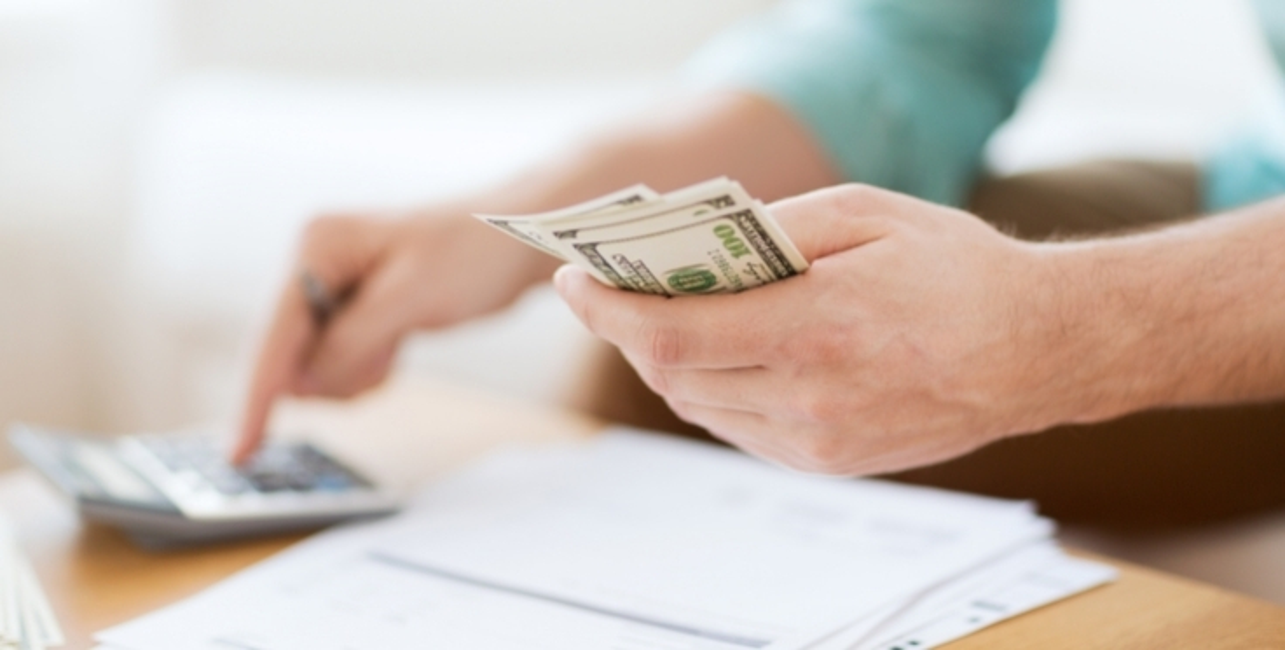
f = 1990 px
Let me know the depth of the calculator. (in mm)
755 millimetres
